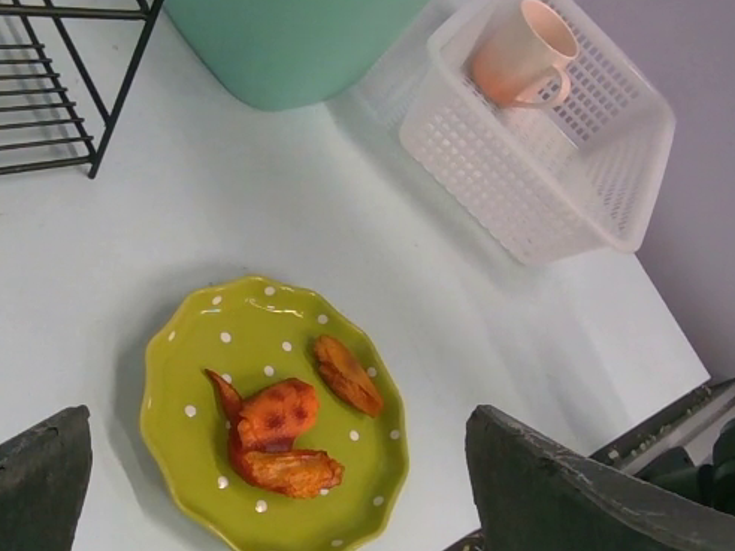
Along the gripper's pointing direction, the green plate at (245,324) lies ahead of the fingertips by 0.213 m.
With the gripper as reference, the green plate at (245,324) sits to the left.
